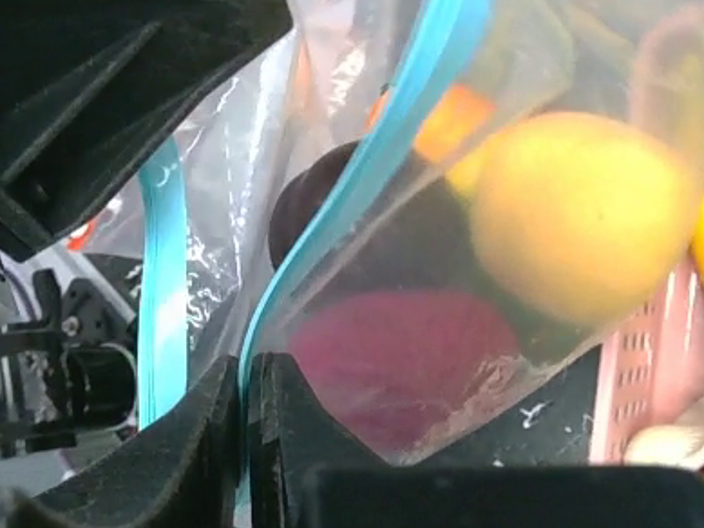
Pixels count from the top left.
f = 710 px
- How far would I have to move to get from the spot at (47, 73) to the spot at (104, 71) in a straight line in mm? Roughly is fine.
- 11 mm.
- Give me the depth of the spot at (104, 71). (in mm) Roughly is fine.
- 144 mm.
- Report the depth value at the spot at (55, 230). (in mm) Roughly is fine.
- 153 mm.
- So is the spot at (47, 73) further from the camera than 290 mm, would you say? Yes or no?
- No.
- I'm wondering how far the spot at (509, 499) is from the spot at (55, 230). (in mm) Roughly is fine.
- 141 mm.
